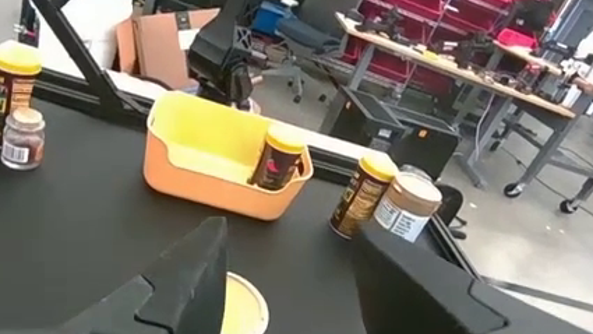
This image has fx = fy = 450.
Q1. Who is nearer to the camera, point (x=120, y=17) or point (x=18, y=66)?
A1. point (x=18, y=66)

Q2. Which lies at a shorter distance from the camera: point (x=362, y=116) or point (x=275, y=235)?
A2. point (x=275, y=235)

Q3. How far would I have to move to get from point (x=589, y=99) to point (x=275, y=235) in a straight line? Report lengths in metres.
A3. 3.73 meters

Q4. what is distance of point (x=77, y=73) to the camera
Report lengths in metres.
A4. 0.65 meters

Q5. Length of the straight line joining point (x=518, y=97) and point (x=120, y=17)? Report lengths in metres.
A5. 2.83 meters

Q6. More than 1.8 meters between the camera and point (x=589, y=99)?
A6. yep

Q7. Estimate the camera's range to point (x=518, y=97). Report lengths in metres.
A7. 3.47 meters

